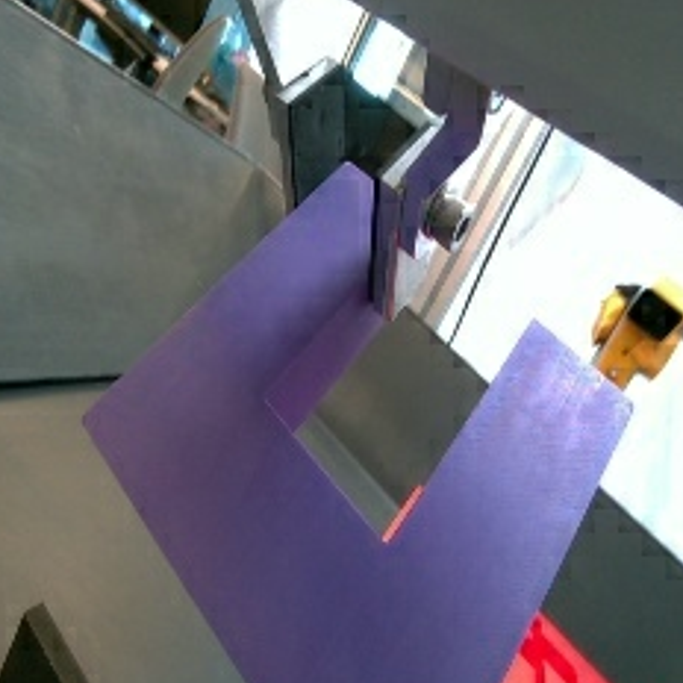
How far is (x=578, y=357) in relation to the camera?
0.578ft

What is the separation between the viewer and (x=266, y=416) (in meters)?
0.159

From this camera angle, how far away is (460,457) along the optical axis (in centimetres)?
15.5

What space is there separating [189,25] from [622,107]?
11.178ft

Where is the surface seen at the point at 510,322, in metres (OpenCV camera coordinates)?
(0.250, -0.021, 0.688)

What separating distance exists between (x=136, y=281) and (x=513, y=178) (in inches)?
17.80

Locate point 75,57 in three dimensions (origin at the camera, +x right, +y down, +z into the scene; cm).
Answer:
(-21.5, -17.2, 36.1)

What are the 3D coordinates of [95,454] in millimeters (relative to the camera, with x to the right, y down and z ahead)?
(-160, 56, 293)

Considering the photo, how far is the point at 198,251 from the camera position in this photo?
47.8 centimetres

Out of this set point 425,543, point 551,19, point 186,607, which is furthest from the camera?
point 186,607

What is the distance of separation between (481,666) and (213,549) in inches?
3.24

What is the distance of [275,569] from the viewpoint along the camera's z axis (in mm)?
138

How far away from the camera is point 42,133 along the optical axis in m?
0.325

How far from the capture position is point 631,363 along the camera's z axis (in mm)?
509

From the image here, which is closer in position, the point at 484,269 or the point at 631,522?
the point at 631,522

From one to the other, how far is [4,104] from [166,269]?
0.157 meters

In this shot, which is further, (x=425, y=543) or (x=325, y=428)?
(x=325, y=428)

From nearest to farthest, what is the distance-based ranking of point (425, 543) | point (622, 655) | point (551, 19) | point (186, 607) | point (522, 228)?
1. point (551, 19)
2. point (425, 543)
3. point (186, 607)
4. point (622, 655)
5. point (522, 228)

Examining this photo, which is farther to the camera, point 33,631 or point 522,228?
point 522,228

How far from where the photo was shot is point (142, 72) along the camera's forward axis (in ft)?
6.512

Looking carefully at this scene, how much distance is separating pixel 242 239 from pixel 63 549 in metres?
0.375

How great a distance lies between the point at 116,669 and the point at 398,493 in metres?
0.365

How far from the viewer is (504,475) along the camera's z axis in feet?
0.501
